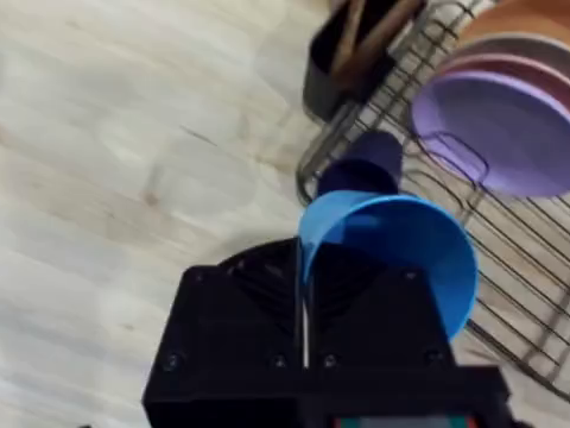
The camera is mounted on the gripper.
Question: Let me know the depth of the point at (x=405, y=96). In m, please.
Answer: 0.510 m

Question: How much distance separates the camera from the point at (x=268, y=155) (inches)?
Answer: 19.0 in

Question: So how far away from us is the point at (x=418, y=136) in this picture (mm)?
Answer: 485 mm

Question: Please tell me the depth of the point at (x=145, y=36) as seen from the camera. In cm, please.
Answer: 47.5 cm

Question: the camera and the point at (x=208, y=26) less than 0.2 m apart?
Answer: no

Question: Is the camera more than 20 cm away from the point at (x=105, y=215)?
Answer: yes

